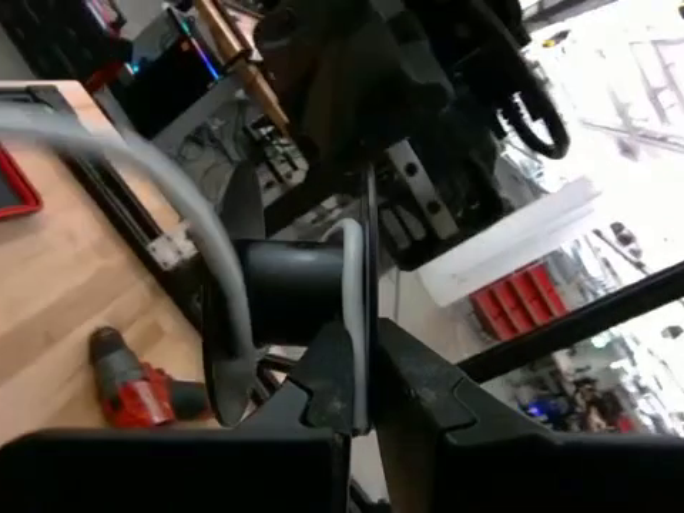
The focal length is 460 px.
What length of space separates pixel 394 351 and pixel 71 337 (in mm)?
587

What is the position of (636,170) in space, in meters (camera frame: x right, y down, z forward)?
(2.797, -0.823, 4.562)

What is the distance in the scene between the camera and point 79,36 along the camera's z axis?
1.90m

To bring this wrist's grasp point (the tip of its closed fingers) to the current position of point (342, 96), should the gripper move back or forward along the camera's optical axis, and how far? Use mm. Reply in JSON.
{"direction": "forward", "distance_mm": 71}

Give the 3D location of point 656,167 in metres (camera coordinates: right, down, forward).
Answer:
(2.858, -0.813, 4.374)

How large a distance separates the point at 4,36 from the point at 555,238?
473.8 centimetres

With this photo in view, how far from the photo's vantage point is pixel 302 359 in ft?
0.26

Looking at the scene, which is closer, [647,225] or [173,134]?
[173,134]

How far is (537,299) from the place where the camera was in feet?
16.57

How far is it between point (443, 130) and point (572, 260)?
5.25 m

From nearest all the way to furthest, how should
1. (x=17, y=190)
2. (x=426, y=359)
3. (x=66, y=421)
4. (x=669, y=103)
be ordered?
(x=426, y=359) → (x=66, y=421) → (x=17, y=190) → (x=669, y=103)

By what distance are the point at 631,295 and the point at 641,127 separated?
4572 mm

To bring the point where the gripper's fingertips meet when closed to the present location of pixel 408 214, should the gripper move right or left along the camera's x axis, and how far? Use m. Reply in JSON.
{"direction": "right", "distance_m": 0.028}

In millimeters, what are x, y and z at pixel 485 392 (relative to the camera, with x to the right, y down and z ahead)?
(21, 20, 69)

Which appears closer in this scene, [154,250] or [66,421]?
[66,421]

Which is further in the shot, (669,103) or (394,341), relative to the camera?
(669,103)

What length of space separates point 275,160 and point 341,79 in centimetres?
355.3

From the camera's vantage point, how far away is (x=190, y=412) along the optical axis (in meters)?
0.61

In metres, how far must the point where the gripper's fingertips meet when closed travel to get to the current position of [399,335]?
0.02

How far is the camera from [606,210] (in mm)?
4707

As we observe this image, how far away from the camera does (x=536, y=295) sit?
5045 millimetres

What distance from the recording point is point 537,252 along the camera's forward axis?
4.90m

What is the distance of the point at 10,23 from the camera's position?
1947mm

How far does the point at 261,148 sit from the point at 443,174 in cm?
346.8

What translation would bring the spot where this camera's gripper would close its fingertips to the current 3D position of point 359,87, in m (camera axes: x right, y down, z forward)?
(0.004, -0.085, 0.069)

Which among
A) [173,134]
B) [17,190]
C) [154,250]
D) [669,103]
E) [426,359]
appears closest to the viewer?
[426,359]

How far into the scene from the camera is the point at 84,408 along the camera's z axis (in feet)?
1.69
